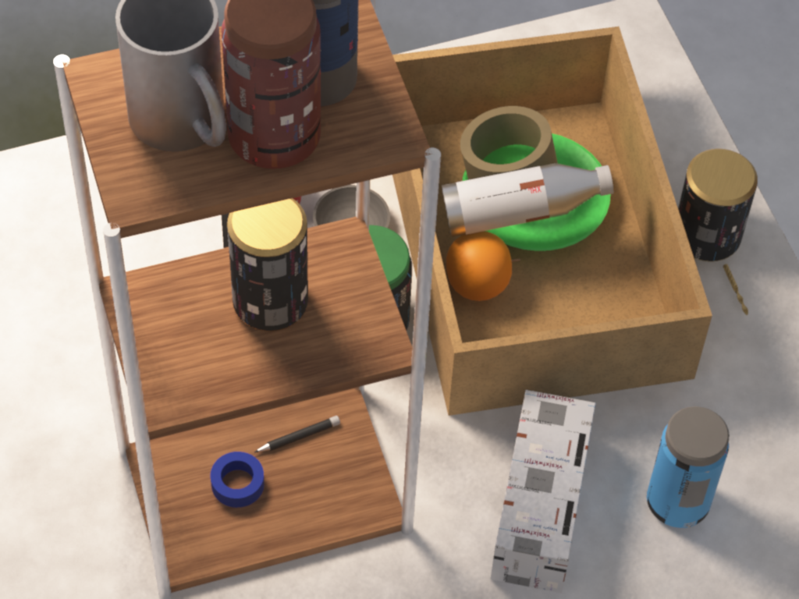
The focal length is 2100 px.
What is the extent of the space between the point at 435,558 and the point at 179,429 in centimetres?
38.0

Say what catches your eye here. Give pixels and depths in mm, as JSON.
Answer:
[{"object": "can", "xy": [717, 203], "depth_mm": 2168}, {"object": "jar", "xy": [272, 80], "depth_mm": 1463}]

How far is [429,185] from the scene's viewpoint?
1.589 metres

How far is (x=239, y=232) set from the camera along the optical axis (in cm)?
173.4

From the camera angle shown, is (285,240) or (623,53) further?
(623,53)

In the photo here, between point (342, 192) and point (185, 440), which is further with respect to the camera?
point (342, 192)

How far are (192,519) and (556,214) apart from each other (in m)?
0.487

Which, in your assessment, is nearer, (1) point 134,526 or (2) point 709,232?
(1) point 134,526

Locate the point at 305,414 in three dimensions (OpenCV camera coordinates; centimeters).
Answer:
(-9.5, 11.6, 212.3)

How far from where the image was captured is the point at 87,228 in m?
1.778

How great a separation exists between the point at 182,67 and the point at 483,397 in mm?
733

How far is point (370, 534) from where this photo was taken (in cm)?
205.4

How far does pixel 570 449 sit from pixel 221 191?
62.7 cm

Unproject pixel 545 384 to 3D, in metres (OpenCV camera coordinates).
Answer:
(0.147, 0.086, 2.127)

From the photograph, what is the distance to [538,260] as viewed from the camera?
7.379 ft

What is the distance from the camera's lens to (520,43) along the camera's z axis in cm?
226.3

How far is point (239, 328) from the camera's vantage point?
1.827m

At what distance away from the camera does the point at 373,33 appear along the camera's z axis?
1.630 m
